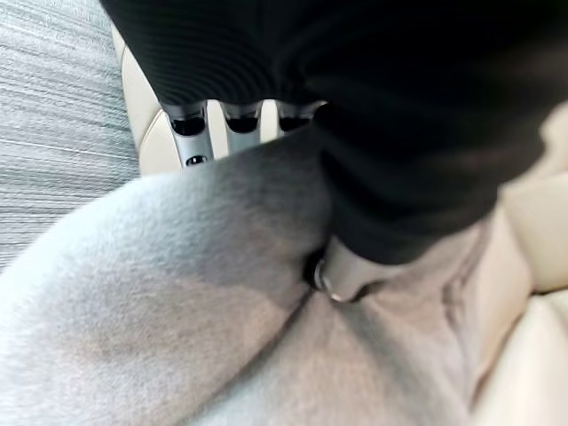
In camera coordinates, the surface at <181, 72> has a depth of 7.1 centimetres.
From the viewpoint of this photo, the surface at <485, 226> is 16.7 centimetres away.
In the depth comparison of the surface at <63, 121> and the surface at <111, 208>, the closer one is the surface at <111, 208>.
From the viewpoint of this photo, the surface at <369, 256> is 7.9 centimetres away.
